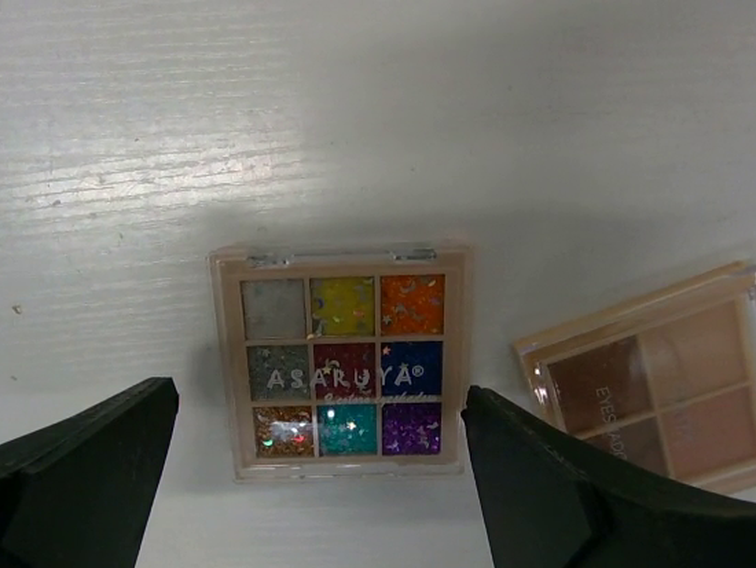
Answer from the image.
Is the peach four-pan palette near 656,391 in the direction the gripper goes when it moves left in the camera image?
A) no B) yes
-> A
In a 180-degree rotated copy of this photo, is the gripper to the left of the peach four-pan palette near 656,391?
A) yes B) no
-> B
